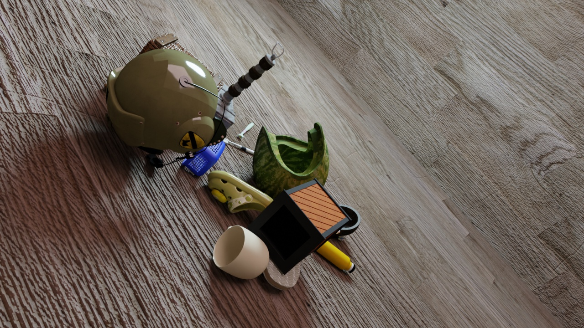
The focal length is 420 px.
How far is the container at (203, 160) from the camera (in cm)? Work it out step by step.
Edge pixels: (186, 168), (225, 142)
Physical size ≈ 11.9 cm
Apparent size = √((225 - 186)² + (168 - 142)²) = 47 px
Depth = focal length · physical size / apparent size = 420 · 11.9 / 47 = 106.3 cm
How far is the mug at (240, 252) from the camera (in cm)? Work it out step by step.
Edge pixels: (217, 239), (265, 269)
Physical size ≈ 12.3 cm
Apparent size = √((265 - 217)² + (269 - 239)²) = 57 px
Depth = focal length · physical size / apparent size = 420 · 12.3 / 57 = 90.6 cm
